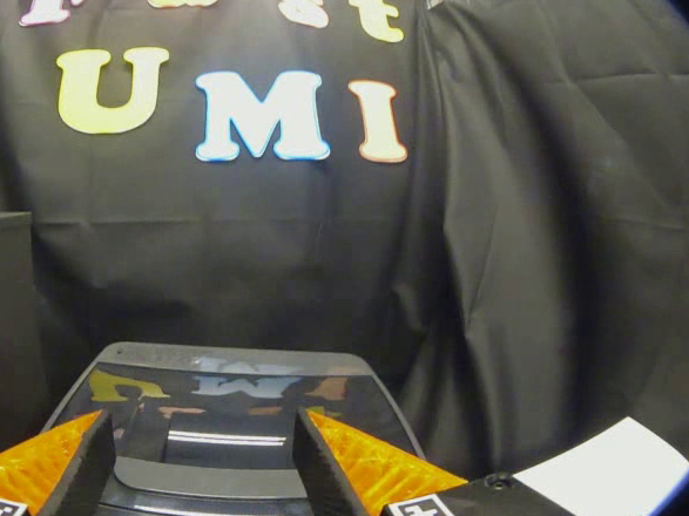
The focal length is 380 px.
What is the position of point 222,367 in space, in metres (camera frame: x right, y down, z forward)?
(-0.144, 0.156, 0.438)

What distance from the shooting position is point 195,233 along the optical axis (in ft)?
3.03

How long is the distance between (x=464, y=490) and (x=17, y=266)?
1.720 feet

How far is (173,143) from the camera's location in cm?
90.2

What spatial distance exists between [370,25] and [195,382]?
1382 millimetres

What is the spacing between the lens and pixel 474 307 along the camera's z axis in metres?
0.99

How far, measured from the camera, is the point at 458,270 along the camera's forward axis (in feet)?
3.38

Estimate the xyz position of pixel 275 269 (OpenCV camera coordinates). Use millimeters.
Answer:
(-182, 34, 1004)

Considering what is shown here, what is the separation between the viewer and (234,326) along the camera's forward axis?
0.97m

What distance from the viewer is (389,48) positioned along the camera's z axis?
3.840ft

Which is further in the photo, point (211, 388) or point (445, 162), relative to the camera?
point (445, 162)

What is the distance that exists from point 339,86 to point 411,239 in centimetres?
57.4

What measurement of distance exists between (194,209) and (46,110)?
0.54 metres

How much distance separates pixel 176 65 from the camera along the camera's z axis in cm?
90.0

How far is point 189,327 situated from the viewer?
36.62 inches

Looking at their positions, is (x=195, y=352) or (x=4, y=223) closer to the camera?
(x=4, y=223)

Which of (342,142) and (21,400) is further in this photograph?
(342,142)

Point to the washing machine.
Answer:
(220, 463)
